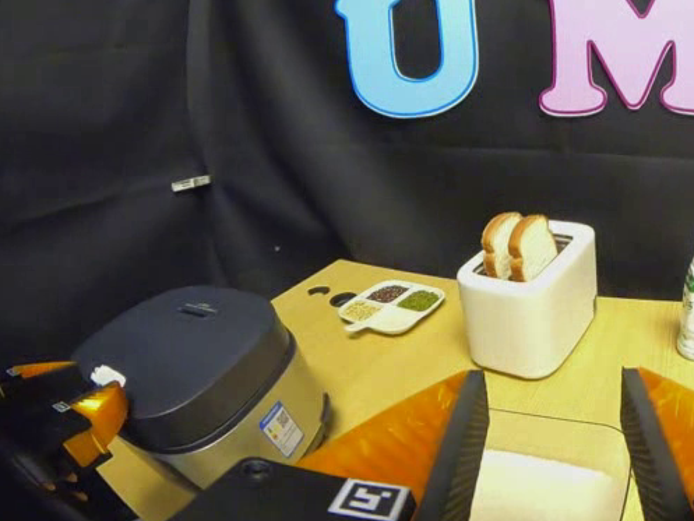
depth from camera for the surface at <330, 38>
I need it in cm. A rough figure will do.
86cm.
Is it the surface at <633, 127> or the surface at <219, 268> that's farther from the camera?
The surface at <219, 268>.
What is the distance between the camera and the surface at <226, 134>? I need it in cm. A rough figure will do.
117cm.
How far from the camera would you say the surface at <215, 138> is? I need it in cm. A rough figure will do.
120cm.
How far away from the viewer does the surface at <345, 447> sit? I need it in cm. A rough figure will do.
12cm.
